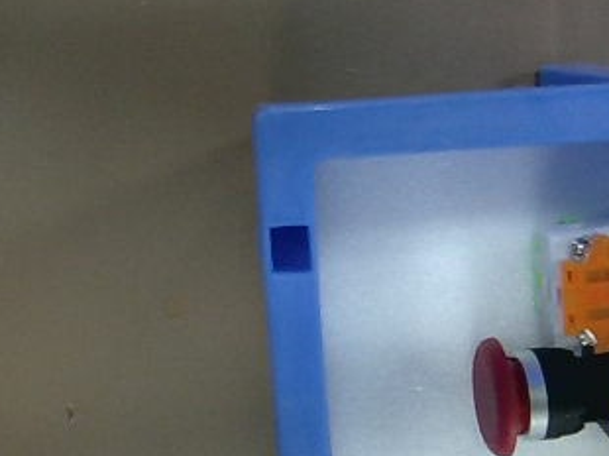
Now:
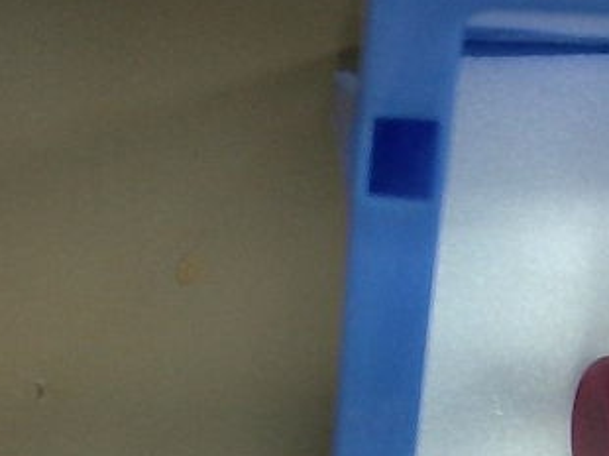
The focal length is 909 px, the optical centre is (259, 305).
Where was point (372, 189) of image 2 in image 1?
[275, 268]
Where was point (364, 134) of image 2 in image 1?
[265, 236]
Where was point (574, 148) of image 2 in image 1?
[449, 185]
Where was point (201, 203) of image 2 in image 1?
[177, 254]
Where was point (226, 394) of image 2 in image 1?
[215, 398]
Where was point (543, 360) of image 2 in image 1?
[446, 345]
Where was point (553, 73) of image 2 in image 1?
hidden
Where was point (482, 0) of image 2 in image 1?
[323, 155]
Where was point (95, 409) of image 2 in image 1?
[114, 422]
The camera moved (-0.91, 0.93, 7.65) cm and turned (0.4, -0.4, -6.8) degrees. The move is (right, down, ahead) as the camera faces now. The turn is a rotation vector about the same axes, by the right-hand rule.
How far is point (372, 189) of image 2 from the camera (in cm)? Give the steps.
In image 1: (275, 268)
Lens distortion: small
Without the rotation = (275, 268) rotated by (-0.4, 0.4, 6.8) degrees = (285, 277)
Parallax in y = 277 − 189 = 88 px
Pixels from centre = 277 − 305 = -28 px
Depth = (focal length × move down − pixels from centre × move ahead) / parallax = (909 × 0.93 − (-28) × 7.65) / 88 = (845.37 − (-214.2)) / 88 = 1059.57 / 88 = 12.0 cm
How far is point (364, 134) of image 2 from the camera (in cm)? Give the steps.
In image 1: (265, 236)
Lens distortion: small
Without the rotation = (265, 236) rotated by (-0.4, 0.4, 6.8) degrees = (279, 244)
Parallax in y = 244 − 134 = 110 px
Pixels from centre = 244 − 305 = -61 px
Depth = (focal length × move down − pixels from centre × move ahead) / parallax = (909 × 0.93 − (-61) × 7.65) / 110 = (845.37 − (-466.65)) / 110 = 1312.02 / 110 = 11.9 cm
